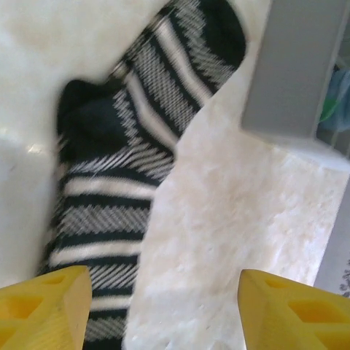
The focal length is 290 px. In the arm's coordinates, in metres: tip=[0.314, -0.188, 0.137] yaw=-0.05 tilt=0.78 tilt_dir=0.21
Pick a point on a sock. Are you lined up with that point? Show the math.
Sock: at (125, 161)
Going straight down, the gripper lands at: (29, 192)
Gap right in the image ~ 0.062 m
Gap up in the image ~ 0.013 m
Image right, in the arm's axes = (cos(yaw), sin(yaw)) = (cos(-0.05), sin(-0.05)) = (0.999, -0.050)
Image up, in the arm's axes = (-sin(yaw), cos(yaw)) = (0.050, 0.999)
Move = gap right * image right + gap up * image up = 0.062 * (0.999, -0.050) + 0.013 * (0.050, 0.999) = (0.063, 0.010) m
New position = tip + move = (0.314, -0.188) + (0.063, 0.010) = (0.377, -0.178) m
Distance to move = sqrt(0.063**2 + 0.010**2) = 0.064 m
Lined up (within 0.02 m)? 0.064 >= 0.02, so no
